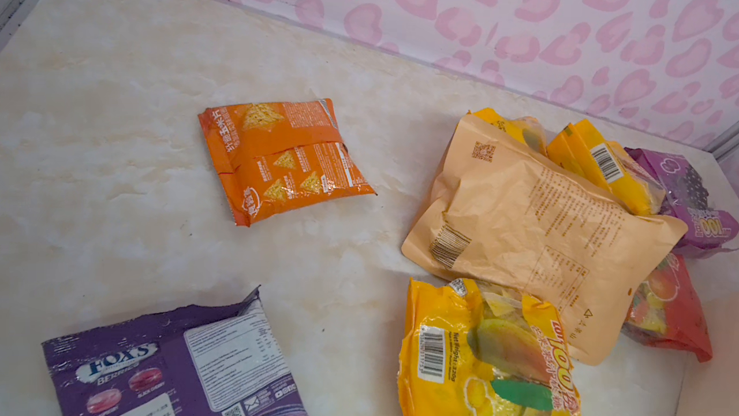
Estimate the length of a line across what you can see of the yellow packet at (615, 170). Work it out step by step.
Physical size ≈ 15.9 cm
Edge pixels: (559, 133), (661, 201)
Size in the image = √((661 − 559)² + (201 − 133)²) = 123 px
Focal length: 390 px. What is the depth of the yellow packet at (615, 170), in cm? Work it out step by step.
Depth = focal length × physical size ÷ size in the image = 390 × 15.9 ÷ 123 = 50.4 cm
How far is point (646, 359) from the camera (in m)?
0.47
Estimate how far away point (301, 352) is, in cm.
32.5
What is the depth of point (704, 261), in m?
0.61
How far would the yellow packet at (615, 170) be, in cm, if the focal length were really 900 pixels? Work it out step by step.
Depth = focal length × physical size ÷ size in the image = 900 × 15.9 ÷ 123 = 116.3 cm
